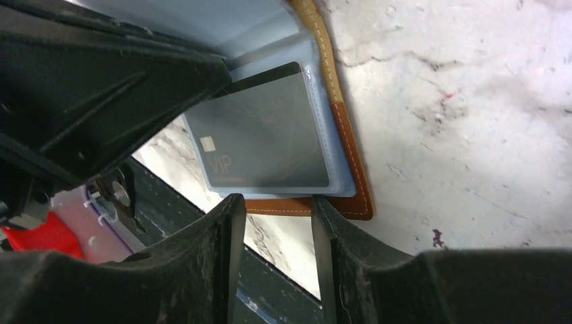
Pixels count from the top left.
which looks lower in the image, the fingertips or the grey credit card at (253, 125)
the fingertips
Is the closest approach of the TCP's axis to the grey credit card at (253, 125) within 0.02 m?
no
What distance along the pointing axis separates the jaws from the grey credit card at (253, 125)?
24 mm
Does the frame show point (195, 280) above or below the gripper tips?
below
